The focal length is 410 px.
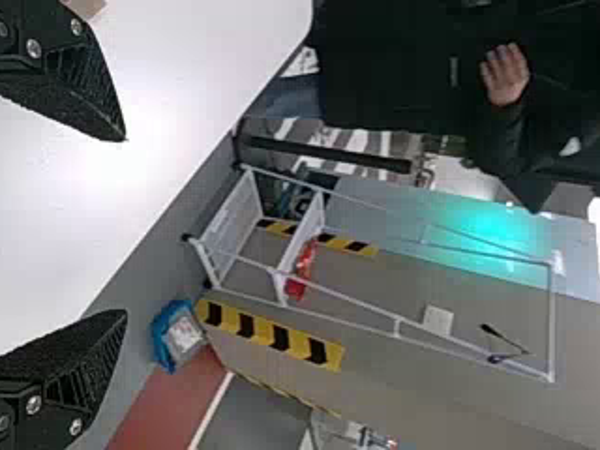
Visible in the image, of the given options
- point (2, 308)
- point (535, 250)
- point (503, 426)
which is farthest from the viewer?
point (535, 250)

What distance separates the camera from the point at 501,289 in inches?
79.13

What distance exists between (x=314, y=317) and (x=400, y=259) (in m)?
0.576

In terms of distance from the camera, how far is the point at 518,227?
2246mm

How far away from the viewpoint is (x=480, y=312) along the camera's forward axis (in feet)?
6.364

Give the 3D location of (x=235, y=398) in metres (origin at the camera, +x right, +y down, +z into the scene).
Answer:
(-0.475, 1.264, 2.942)

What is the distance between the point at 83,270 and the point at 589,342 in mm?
2087

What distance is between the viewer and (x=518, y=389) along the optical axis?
168.8 centimetres

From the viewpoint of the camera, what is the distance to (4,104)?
25.4 cm

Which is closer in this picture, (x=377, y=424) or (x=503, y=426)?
(x=503, y=426)

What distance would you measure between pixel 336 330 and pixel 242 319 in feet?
1.545

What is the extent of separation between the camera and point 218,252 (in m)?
2.013

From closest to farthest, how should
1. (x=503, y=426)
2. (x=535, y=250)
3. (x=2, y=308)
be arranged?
(x=2, y=308) < (x=503, y=426) < (x=535, y=250)

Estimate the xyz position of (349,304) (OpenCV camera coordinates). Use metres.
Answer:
(0.241, 0.391, 2.018)

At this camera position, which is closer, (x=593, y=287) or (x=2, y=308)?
(x=2, y=308)

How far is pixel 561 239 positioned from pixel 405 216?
79.6 centimetres

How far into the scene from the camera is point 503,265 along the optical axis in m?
2.113

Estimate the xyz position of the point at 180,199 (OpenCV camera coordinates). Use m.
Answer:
(-0.534, -0.113, 1.795)

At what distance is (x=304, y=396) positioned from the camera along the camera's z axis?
236.0 cm

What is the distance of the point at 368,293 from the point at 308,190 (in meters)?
0.829

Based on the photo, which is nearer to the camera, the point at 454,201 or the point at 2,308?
the point at 2,308

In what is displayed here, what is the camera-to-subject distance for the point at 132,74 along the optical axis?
13.65 inches

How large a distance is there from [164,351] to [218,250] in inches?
20.88
